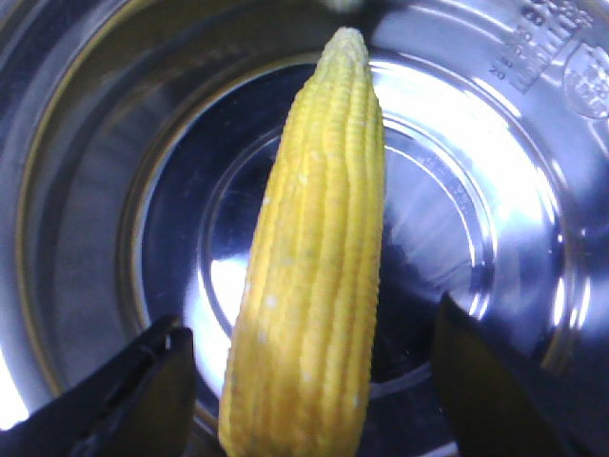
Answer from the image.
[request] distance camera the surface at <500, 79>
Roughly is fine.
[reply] 195 mm
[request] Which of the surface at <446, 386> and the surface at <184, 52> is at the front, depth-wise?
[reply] the surface at <446, 386>
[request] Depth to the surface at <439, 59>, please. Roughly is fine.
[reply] 205 mm
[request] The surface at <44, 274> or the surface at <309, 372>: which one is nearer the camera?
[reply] the surface at <309, 372>
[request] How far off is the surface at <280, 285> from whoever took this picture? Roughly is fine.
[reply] 112 mm
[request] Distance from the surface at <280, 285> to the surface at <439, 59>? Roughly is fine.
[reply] 141 mm
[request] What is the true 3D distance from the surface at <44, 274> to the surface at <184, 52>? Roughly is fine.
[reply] 95 mm
